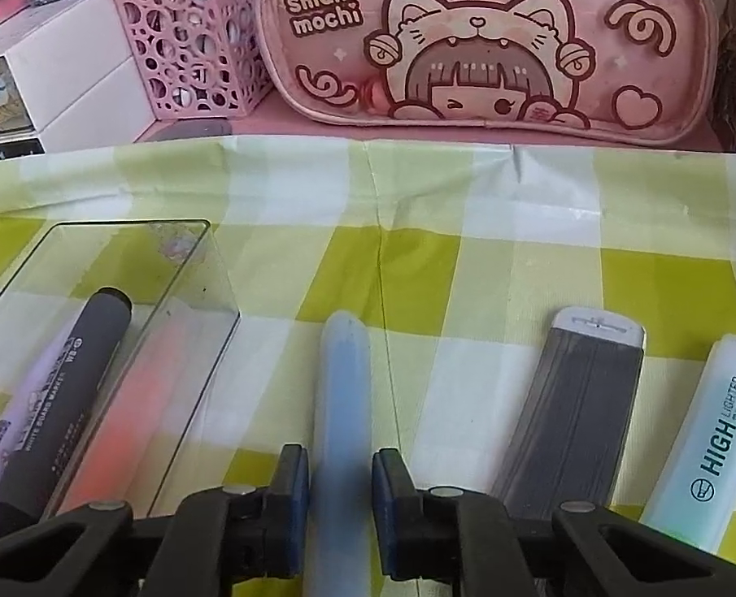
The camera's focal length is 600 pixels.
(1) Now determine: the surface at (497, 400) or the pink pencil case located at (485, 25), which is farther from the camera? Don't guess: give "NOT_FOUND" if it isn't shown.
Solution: The pink pencil case located at (485, 25) is the more distant one.
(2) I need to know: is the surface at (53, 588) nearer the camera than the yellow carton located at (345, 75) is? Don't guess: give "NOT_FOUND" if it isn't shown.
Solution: NOT_FOUND
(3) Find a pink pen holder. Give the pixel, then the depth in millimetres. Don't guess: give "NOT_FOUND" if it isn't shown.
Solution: (192, 33), 311mm
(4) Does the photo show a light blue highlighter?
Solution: yes
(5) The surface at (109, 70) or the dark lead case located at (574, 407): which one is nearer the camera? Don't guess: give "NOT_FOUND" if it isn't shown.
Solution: The dark lead case located at (574, 407), I think.
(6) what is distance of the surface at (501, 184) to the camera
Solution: 250mm from the camera.
